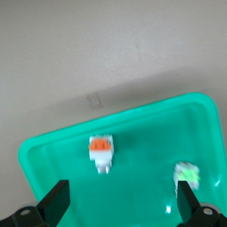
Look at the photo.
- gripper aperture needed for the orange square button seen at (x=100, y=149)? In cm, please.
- ~3.8 cm
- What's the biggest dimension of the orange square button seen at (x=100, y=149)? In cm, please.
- ~6.4 cm
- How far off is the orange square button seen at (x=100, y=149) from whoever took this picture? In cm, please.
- ~29.6 cm
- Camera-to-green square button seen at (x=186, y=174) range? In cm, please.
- ~30.9 cm
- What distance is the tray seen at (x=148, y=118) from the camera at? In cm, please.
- ~31.5 cm
